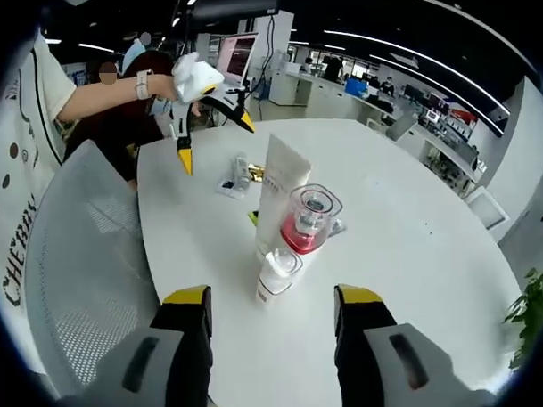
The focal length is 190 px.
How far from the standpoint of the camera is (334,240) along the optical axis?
1.083 ft

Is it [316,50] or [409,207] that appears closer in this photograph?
[409,207]

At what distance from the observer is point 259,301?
0.236 metres

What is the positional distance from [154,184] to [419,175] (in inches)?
37.62

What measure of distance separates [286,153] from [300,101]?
3.948 metres

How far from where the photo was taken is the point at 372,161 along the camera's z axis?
0.613 m

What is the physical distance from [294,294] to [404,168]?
2.350 feet

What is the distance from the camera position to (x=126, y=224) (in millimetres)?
282

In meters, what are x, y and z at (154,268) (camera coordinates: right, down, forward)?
(-0.181, 0.100, 0.240)

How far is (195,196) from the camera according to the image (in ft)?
1.200

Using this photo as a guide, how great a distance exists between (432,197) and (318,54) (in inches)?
212.92

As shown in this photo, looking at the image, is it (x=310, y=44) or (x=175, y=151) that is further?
(x=310, y=44)

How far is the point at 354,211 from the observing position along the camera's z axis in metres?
0.397

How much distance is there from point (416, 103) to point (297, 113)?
3253mm

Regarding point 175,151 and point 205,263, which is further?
point 175,151

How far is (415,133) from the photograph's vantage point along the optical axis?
1580 mm

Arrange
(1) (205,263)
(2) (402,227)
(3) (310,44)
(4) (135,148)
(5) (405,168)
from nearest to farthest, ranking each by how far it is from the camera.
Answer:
(1) (205,263), (2) (402,227), (4) (135,148), (5) (405,168), (3) (310,44)

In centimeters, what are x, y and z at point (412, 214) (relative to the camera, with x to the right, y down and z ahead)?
(40.0, 2.9, 42.8)

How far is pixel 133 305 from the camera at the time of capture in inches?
7.80

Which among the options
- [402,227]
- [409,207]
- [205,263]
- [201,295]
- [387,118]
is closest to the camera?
[201,295]

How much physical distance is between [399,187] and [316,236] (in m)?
0.529

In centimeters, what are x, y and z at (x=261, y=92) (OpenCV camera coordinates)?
(-21.2, -234.8, 348.2)

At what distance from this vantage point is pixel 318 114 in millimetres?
2693
